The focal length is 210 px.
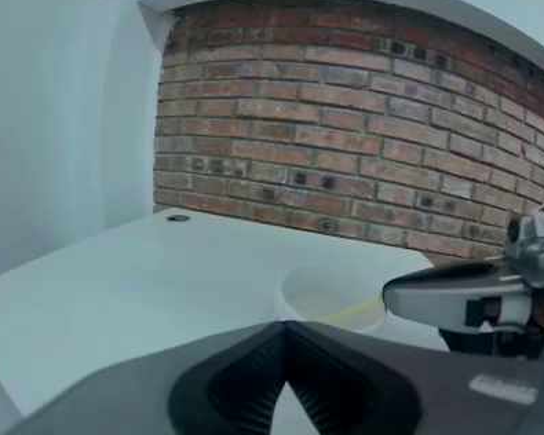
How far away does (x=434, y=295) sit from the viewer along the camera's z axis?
11.5 centimetres

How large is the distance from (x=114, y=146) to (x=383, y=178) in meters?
0.741

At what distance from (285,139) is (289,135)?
15 millimetres

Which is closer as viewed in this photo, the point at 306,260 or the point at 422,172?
the point at 306,260

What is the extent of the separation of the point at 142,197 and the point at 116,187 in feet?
0.336

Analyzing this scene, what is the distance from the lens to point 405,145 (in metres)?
0.471

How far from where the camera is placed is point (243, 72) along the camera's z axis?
0.514 meters

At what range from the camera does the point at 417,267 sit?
0.415 m

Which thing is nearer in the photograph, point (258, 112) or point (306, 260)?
point (306, 260)

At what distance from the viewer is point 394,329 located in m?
0.231

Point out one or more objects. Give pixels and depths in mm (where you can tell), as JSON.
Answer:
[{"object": "thin pale yellow strip", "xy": [365, 304]}, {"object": "cup", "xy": [318, 291], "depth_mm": 192}]

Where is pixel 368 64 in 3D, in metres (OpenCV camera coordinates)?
(0.247, -0.403, 0.443)

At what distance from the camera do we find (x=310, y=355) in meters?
0.082

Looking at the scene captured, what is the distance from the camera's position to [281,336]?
0.096m

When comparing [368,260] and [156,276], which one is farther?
[368,260]

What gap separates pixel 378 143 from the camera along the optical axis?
48.7 cm

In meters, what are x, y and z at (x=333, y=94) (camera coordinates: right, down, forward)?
(0.158, -0.321, 0.484)

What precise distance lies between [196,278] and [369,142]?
50.4cm
